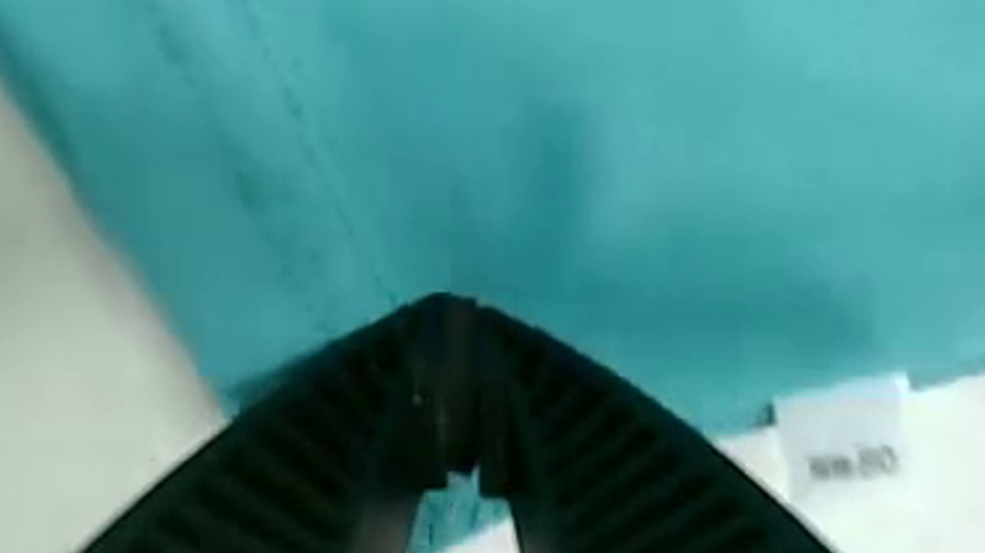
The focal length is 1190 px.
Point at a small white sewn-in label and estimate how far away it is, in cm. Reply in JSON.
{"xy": [844, 446], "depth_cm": 13.3}
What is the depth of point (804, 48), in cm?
11.6
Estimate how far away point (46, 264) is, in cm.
12.2
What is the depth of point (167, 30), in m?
0.109
